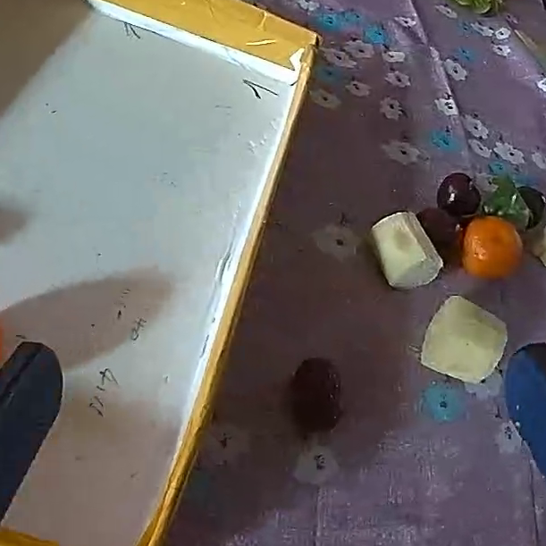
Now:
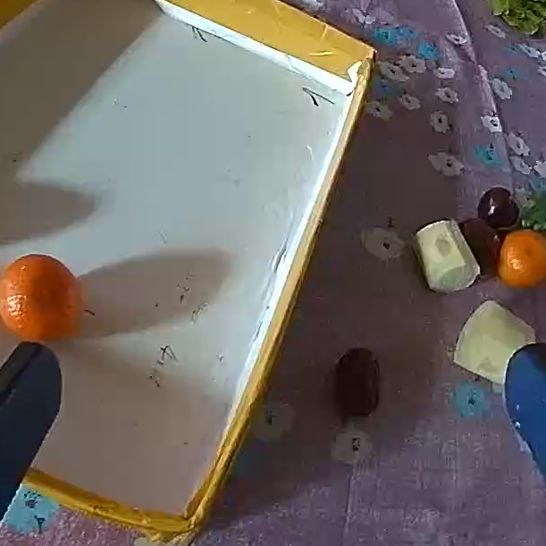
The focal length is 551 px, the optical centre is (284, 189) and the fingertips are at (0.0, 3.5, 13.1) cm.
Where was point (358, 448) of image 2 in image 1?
[323, 465]
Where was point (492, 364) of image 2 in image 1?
[464, 363]
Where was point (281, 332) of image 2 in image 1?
[227, 346]
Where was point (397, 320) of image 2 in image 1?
[355, 323]
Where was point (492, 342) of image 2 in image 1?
[462, 340]
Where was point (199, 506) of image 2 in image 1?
out of view
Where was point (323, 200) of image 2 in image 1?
[268, 198]
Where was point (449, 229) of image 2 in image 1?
[407, 221]
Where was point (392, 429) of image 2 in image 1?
[359, 442]
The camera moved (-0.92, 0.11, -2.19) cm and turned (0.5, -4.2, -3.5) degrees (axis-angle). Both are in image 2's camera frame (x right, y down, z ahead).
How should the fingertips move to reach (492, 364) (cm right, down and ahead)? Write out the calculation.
In image 1: (464, 363)
Lens distortion: too large to triangulate
Estimated depth ≈ 26.1 cm
Right of the camera ≈ 10.8 cm
Down from the camera ≈ 9.1 cm
From the fingertips = (right, down, depth) - fingertips = (10.8, 9.1, 26.1) - (0.0, 3.5, 13.1) = (10.8, 5.6, 13.0) cm
Between the fingers? no
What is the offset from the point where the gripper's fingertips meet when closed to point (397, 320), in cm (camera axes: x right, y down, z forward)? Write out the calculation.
In image 1: (355, 323)
Lens distortion: too large to triangulate
Estimated depth ≈ 28.0 cm
Right of the camera ≈ 5.9 cm
Down from the camera ≈ 6.9 cm
From the fingertips = (right, down, depth) - fingertips = (5.9, 6.9, 28.0) - (0.0, 3.5, 13.1) = (5.9, 3.4, 14.9) cm
Between the fingers? no
